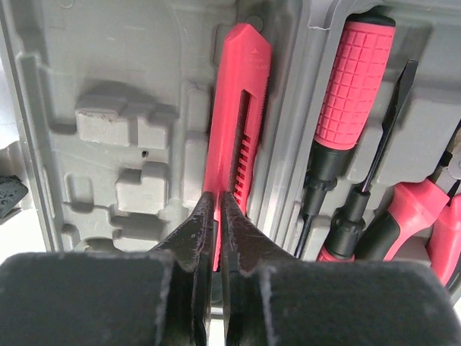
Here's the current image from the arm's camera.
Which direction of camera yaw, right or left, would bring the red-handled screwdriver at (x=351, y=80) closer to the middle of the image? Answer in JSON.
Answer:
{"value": "right"}
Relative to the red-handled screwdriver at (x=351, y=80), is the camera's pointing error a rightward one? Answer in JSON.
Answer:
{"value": "no"}
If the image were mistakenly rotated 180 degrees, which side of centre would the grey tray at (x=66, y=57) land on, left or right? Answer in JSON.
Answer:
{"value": "right"}
